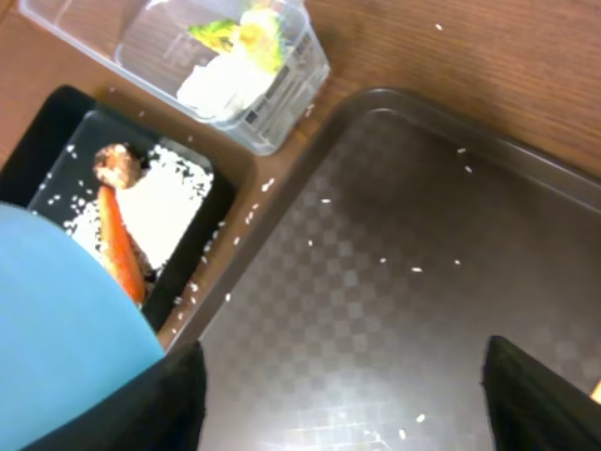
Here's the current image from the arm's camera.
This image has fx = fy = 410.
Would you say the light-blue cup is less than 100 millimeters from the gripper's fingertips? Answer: yep
